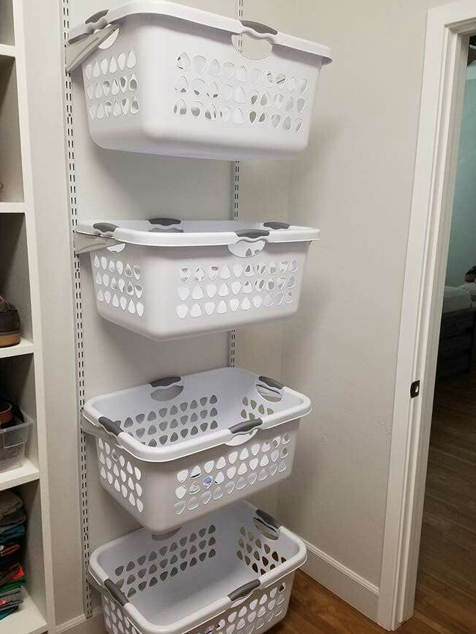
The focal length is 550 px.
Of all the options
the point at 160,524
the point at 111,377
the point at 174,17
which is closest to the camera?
the point at 174,17

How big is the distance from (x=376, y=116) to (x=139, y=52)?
84 cm

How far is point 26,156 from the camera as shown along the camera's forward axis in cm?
117

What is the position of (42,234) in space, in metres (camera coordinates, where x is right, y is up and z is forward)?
(-0.53, 0.22, 1.49)

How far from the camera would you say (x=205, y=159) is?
1783mm

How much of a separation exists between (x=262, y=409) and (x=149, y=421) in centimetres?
39

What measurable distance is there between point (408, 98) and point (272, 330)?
3.10 feet

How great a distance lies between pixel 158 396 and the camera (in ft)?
5.87

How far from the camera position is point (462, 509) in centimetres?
267

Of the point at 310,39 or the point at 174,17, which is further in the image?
the point at 310,39

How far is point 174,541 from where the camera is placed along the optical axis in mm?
1912

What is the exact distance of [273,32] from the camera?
1.30 metres

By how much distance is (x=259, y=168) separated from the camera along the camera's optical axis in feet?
6.43

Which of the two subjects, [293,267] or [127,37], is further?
[293,267]

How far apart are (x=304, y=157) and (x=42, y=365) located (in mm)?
1205

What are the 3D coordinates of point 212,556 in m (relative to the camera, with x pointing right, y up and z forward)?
(-0.09, -0.87, 2.00)

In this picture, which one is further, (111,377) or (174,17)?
(111,377)

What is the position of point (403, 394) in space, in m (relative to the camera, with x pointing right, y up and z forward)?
(0.52, -0.24, 1.74)

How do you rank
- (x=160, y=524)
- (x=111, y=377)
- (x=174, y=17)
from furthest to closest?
(x=111, y=377)
(x=160, y=524)
(x=174, y=17)

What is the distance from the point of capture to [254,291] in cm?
147

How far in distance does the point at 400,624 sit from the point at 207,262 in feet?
4.81

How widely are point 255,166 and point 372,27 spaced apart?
562 mm

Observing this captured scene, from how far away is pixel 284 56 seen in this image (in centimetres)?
137
